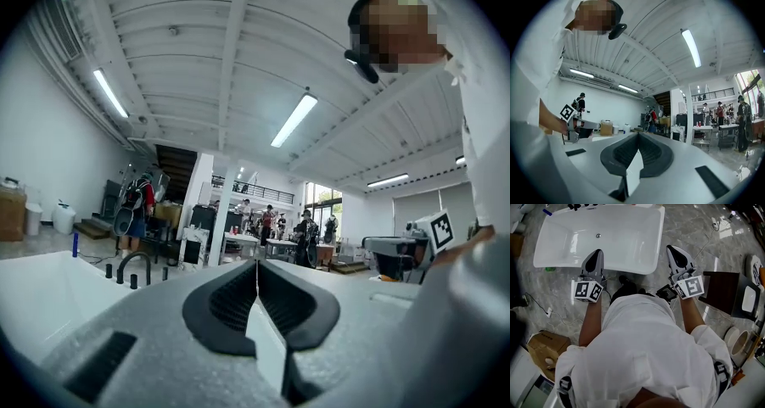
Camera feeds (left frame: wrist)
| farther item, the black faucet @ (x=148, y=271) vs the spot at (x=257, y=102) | the spot at (x=257, y=102) |
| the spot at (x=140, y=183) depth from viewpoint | 5.9 ft |
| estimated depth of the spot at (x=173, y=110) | 6.2 ft |
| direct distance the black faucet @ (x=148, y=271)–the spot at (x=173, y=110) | 9.1 ft |
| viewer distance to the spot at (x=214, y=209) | 10.5 ft |
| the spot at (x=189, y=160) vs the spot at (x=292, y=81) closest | the spot at (x=292, y=81) |
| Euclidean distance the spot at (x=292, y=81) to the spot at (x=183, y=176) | 13.2 ft |
